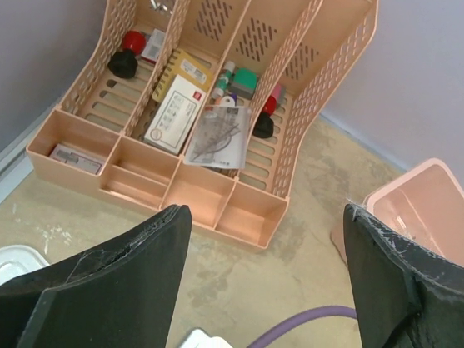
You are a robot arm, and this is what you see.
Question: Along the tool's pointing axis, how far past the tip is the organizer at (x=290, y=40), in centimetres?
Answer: Estimated 39.5cm.

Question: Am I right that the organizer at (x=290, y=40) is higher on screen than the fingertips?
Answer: Yes.

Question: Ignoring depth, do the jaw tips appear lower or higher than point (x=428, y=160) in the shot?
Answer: In the shot, the jaw tips appear lower than point (x=428, y=160).

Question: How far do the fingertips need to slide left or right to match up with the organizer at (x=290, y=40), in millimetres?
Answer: Estimate: 17mm right.

